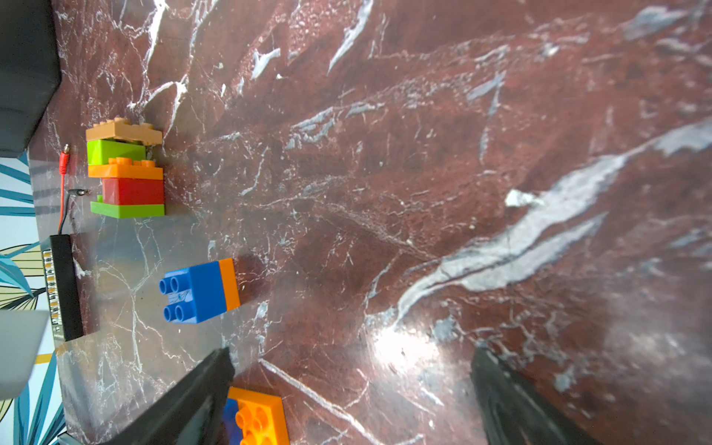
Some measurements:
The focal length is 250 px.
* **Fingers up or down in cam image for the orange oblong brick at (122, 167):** up
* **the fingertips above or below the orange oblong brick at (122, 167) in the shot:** below
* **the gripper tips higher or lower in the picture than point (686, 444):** higher
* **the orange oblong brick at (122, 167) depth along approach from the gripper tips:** 0.12 m
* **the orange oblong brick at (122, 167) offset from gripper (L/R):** 0.18 m to the left
